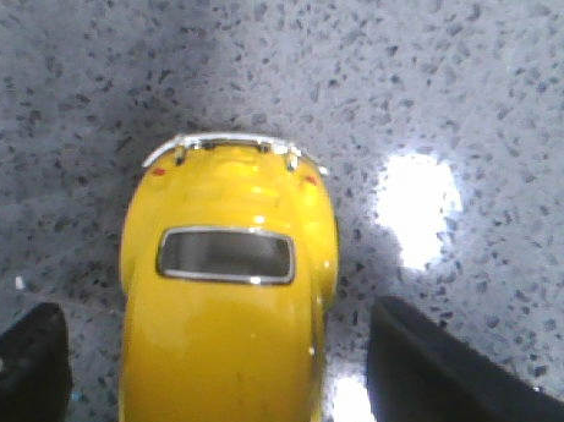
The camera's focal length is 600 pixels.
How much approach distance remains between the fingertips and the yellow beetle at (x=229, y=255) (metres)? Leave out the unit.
0.005
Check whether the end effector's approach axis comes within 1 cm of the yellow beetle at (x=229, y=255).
No
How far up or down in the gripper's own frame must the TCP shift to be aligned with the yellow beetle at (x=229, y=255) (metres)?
0.022 up
